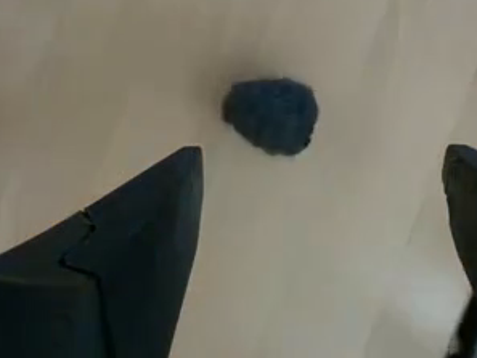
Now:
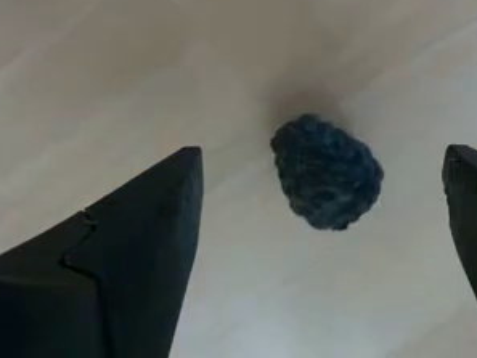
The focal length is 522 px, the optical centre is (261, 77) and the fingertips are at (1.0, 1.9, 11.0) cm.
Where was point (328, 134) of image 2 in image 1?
[256, 87]
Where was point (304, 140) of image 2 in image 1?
[244, 101]
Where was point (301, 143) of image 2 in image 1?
[243, 104]
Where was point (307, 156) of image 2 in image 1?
[253, 110]
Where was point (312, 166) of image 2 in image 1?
[260, 114]
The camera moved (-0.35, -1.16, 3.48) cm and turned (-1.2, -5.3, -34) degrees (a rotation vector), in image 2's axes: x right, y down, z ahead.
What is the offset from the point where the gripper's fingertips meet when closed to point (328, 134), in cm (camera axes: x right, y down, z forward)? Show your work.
Match in image 1: (256, 87)
Lens distortion: small
With the camera's turn undone = (256, 87) rotated by (1.2, 5.3, 34) degrees = (300, 86)
Shift in y = 86 - 134 = -48 px
Pixels from centre = 86 - 77 = 9 px
Depth = (focal length · move down - pixels from centre · move ahead) / shift = (522 · (-1.16) - 9 · 3.48) / (-48) = (-605.52 - 31.32) / (-48) = -636.84 / (-48) = 13.3 cm
Right of the camera = (x - centre x) · depth / focal length = (328 - 261) · 13.3 / 522 = 1.7 cm
Down from the camera = (y - centre y) · depth / focal length = (134 - 77) · 13.3 / 522 = 1.5 cm
From the fingertips = (right, down, depth) - fingertips = (1.7, 1.5, 13.3) - (1.0, 1.9, 11.0) = (0.7, -0.4, 2.3) cm
Would closing now pinch that exact spot? no
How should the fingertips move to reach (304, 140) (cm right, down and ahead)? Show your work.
Match in image 1: (244, 101)
Lens distortion: small
With the camera's turn undone = (244, 101) rotated by (1.2, 5.3, 34) degrees = (282, 91)
Shift in y = 91 - 140 = -49 px
Pixels from centre = 91 - 77 = 14 px
Depth = (focal length · move down - pixels from centre · move ahead) / shift = (522 · (-1.16) - 14 · 3.48) / (-49) = (-605.52 - 48.72) / (-49) = -654.24 / (-49) = 13.4 cm
Right of the camera = (x - centre x) · depth / focal length = (304 - 261) · 13.4 / 522 = 1.1 cm
Down from the camera = (y - centre y) · depth / focal length = (140 - 77) · 13.4 / 522 = 1.6 cm
From the fingertips = (right, down, depth) - fingertips = (1.1, 1.6, 13.4) - (1.0, 1.9, 11.0) = (0.1, -0.3, 2.4) cm
Would closing now pinch that exact spot? no
